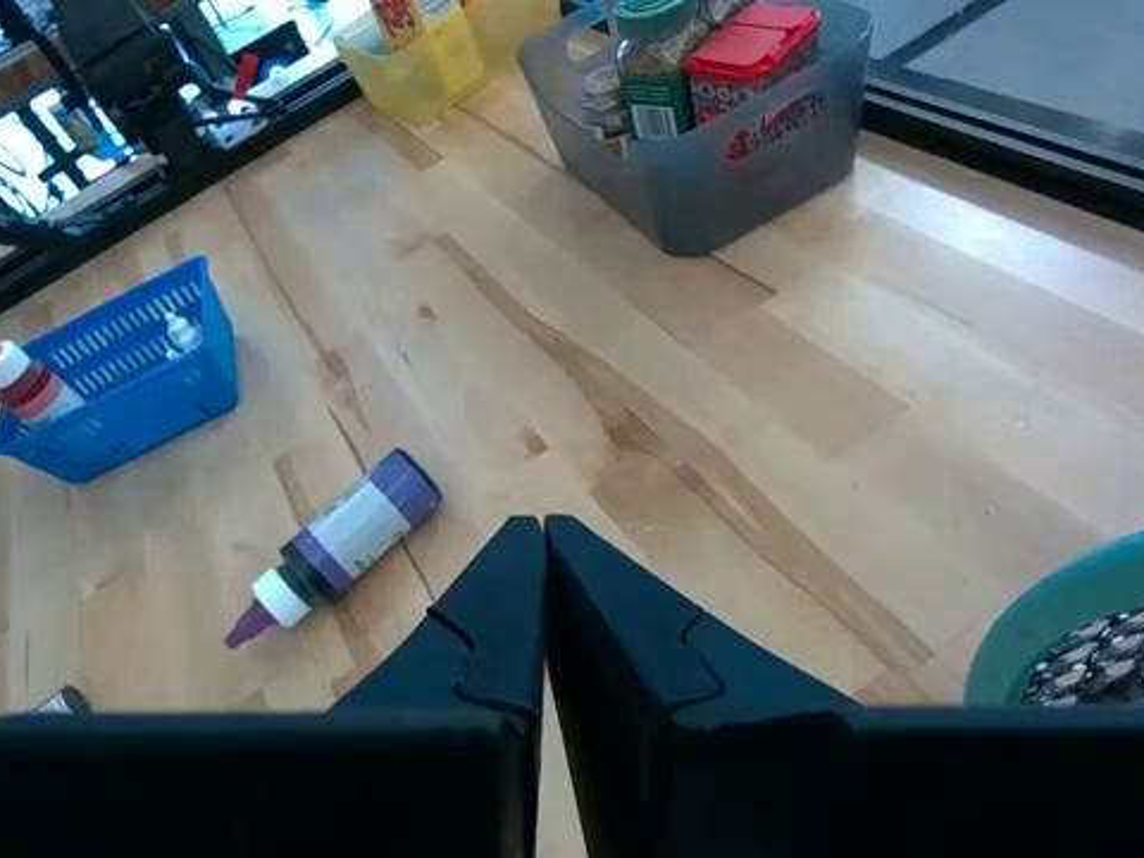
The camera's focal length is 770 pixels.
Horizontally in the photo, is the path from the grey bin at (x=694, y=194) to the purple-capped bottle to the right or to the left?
Left
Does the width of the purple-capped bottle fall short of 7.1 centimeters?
Yep
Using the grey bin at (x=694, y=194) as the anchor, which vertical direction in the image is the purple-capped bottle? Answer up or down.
Down
